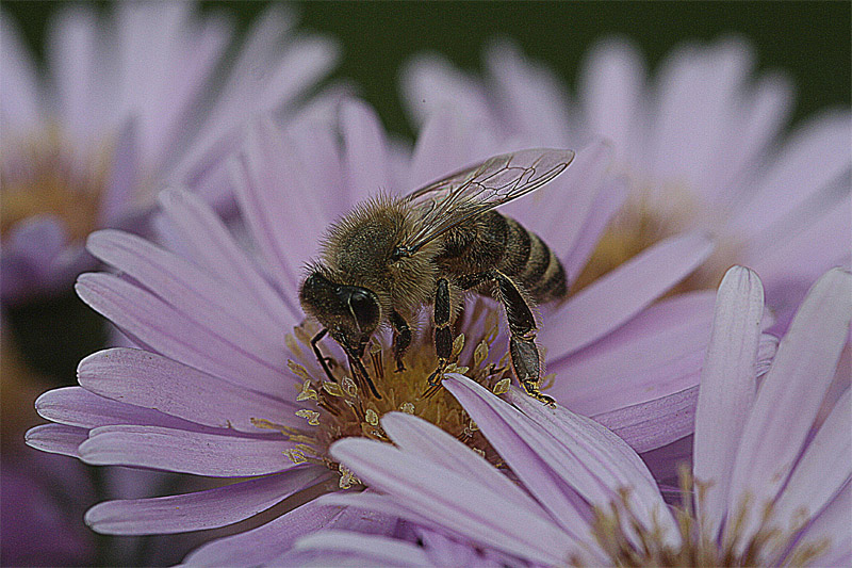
how far away is point (357,459) from the camera in this shot
[meters]
0.055 meters

Quick sanity check: the honey bee more than 0.045 meters out from the camera? (Y/N)
Y

Q: distance between the honey bee @ (438,264) and point (629,418)? [meters]
0.011 meters

Estimate the camera's range to point (235,342). [meters]
0.069 meters

Depth to point (63,438), please. [meters]
0.061 meters

Need depth of point (629,418) from the camera. [meters]
0.063 meters

